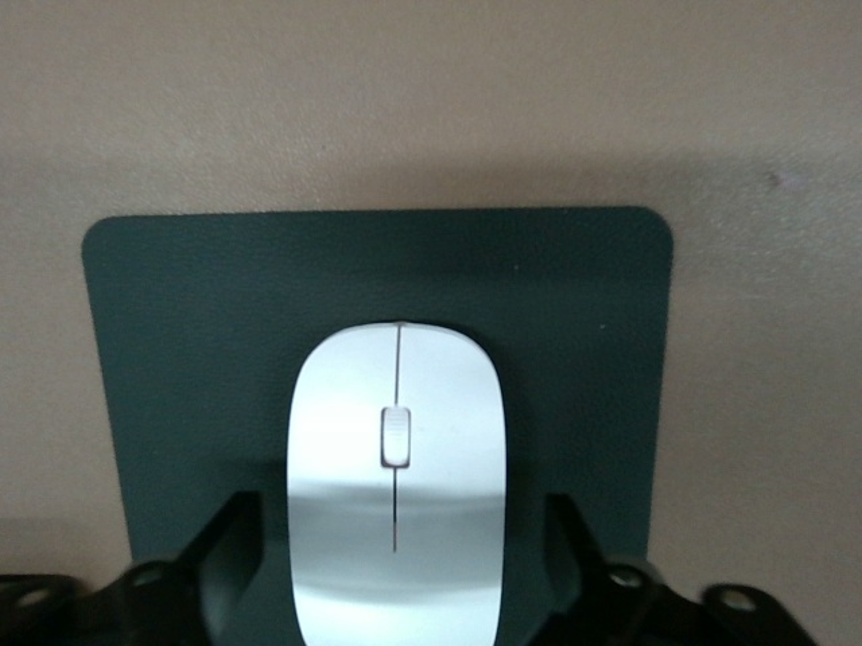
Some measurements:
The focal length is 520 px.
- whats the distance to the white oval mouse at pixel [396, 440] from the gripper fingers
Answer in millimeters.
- 42 mm
